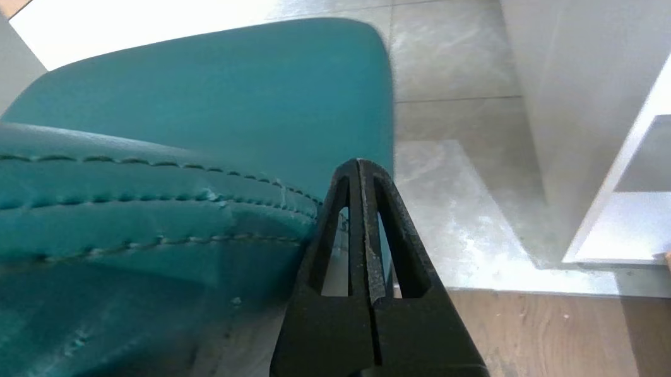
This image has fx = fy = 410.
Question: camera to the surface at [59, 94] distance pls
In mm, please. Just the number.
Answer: 359

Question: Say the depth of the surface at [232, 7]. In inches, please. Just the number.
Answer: 68.2

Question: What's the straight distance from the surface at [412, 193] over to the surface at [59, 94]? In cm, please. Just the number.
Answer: 76.5

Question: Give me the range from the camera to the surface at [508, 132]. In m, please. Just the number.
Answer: 1.045

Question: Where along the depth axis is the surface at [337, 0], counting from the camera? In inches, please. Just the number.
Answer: 63.1

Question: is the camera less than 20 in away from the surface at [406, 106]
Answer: nope

